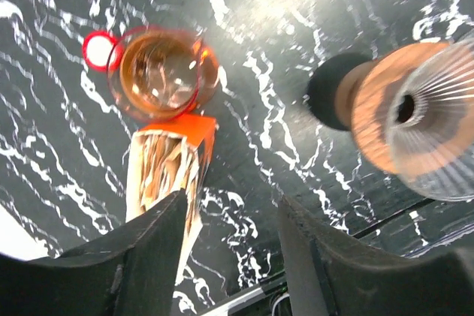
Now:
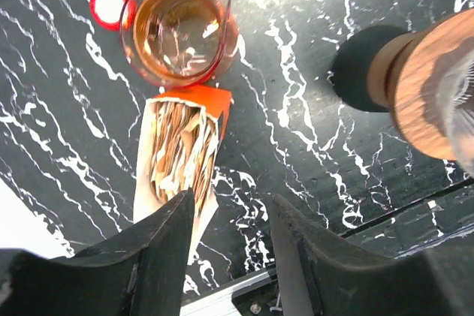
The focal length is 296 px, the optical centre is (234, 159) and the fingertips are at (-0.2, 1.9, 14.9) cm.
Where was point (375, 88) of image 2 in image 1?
[342, 111]
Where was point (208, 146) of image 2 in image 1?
[190, 172]
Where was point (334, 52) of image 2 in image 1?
[308, 79]
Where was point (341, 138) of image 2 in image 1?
[321, 156]
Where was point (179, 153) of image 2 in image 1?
[164, 180]
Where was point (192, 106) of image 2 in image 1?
[174, 137]
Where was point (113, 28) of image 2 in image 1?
[103, 70]
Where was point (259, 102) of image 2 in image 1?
[242, 127]
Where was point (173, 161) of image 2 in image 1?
[159, 186]
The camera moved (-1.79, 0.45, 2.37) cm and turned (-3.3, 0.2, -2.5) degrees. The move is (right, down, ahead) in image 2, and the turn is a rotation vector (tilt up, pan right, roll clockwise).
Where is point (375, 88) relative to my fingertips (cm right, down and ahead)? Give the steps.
In image 1: (342, 111)
Lens distortion: small
Without the rotation = (342, 111) rotated by (3.3, -0.2, 2.5) degrees = (344, 98)
Parallax in x = 344 - 375 = -31 px
Pixels from centre = 344 - 234 = 110 px
Depth = (focal length · move right - pixels from centre · move ahead) / parallax = (296 · (-1.79) - 110 · 2.37) / (-31) = (-529.84 - 260.7) / (-31) = -790.54 / (-31) = 25.5 cm
Right of the camera ≈ 12.4 cm
Down from the camera ≈ -6.2 cm
From the fingertips = (right, down, depth) - fingertips = (12.4, -6.2, 25.5) - (-0.2, 1.9, 14.9) = (12.6, -8.1, 10.6) cm
Would closing now pinch that exact spot? no
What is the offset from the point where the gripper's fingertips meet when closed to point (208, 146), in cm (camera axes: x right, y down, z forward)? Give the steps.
In image 1: (190, 172)
Lens distortion: small
Without the rotation = (190, 172) rotated by (3.3, -0.2, 2.5) degrees = (189, 153)
Parallax in x = 189 - 208 = -19 px
Pixels from centre = 189 - 234 = -45 px
Depth = (focal length · move right - pixels from centre · move ahead) / parallax = (296 · (-1.79) - (-45) · 2.37) / (-19) = (-529.84 - (-106.65)) / (-19) = -423.19 / (-19) = 22.3 cm
Right of the camera = (x - centre x) · depth / focal length = (208 - 234) · 22.3 / 296 = -2.0 cm
Down from the camera = (y - centre y) · depth / focal length = (146 - 159) · 22.3 / 296 = -1.0 cm
From the fingertips = (right, down, depth) - fingertips = (-2.0, -1.0, 22.3) - (-0.2, 1.9, 14.9) = (-1.8, -2.9, 7.4) cm
Would closing now pinch that exact spot? no
